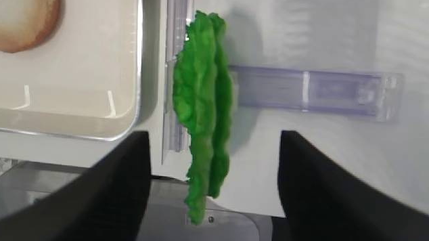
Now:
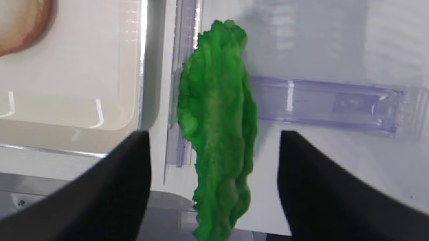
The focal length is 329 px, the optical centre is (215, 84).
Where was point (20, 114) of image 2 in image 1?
[36, 105]
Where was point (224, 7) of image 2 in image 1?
[213, 4]
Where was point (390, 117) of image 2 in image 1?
[370, 102]
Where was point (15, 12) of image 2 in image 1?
[28, 13]
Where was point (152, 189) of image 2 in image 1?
[152, 173]
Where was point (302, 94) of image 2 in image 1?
[287, 82]
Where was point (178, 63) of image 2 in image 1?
[173, 55]
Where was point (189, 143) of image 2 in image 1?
[185, 129]
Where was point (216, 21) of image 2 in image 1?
[198, 12]
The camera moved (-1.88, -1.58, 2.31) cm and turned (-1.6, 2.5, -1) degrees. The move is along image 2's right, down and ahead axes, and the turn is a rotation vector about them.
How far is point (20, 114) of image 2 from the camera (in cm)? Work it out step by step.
Same point in image 1: (36, 105)
Lens distortion: small
With the camera's turn undone = (36, 105) rotated by (1.6, -2.5, 1) degrees = (17, 93)
Shift in y = 93 − 114 = -21 px
Pixels from centre = 93 − 84 = 9 px
Depth = (focal length × move down − pixels from centre × move ahead) / shift = (329 × (-1.58) − 9 × 2.31) / (-21) = (-519.82 − 20.79) / (-21) = -540.61 / (-21) = 25.7 cm
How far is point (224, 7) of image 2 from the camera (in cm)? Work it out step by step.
Same point in image 1: (213, 4)
Lens distortion: small
With the camera's turn undone = (213, 4) rotated by (1.6, -2.5, 1) degrees = (200, -6)
Shift in x = 200 − 224 = -24 px
Pixels from centre = 200 − 215 = -15 px
Depth = (focal length × move right − pixels from centre × move ahead) / shift = (329 × (-1.88) − (-15) × 2.31) / (-24) = (-618.52 − (-34.65)) / (-24) = -583.87 / (-24) = 24.3 cm
